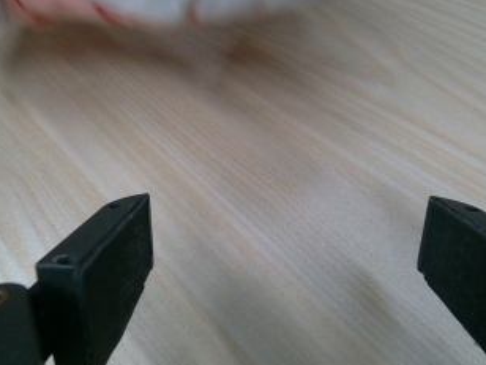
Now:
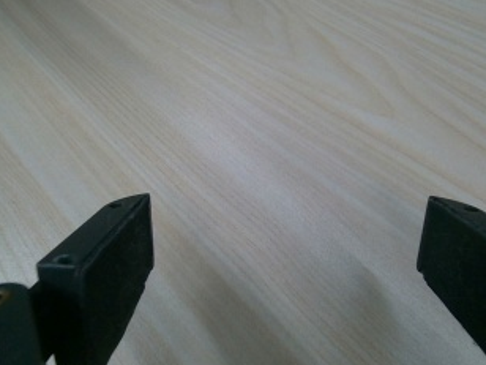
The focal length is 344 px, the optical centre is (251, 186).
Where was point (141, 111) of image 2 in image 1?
[156, 85]
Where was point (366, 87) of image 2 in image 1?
[368, 58]
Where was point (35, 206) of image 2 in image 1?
[62, 172]
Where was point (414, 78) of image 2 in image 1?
[413, 48]
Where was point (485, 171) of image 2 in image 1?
[480, 131]
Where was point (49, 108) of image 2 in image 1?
[70, 85]
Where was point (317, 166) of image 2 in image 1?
[323, 130]
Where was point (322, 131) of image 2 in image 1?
[327, 99]
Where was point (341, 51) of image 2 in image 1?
[343, 26]
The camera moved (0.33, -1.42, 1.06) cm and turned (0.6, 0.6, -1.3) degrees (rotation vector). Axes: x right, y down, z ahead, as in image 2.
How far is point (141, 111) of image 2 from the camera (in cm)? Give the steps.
In image 1: (156, 85)
Lens distortion: small
With the camera's turn undone = (156, 85) rotated by (-0.6, -0.6, 1.3) degrees = (155, 86)
Disparity in y = 86 - 111 = -25 px
Pixels from centre = 86 - 186 = -100 px
Depth = (focal length * move down - pixels from centre * move ahead) / disparity = (344 * (-1.42) - (-100) * 1.06) / (-25) = (-488.48 - (-106)) / (-25) = -382.48 / (-25) = 15.3 cm
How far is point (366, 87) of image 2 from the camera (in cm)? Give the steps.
In image 1: (368, 58)
Lens distortion: small
With the camera's turn undone = (368, 58) rotated by (-0.6, -0.6, 1.3) degrees = (366, 65)
Disparity in y = 65 - 87 = -22 px
Pixels from centre = 65 - 186 = -121 px
Depth = (focal length * move down - pixels from centre * move ahead) / disparity = (344 * (-1.42) - (-121) * 1.06) / (-22) = (-488.48 - (-128.26)) / (-22) = -360.22 / (-22) = 16.4 cm
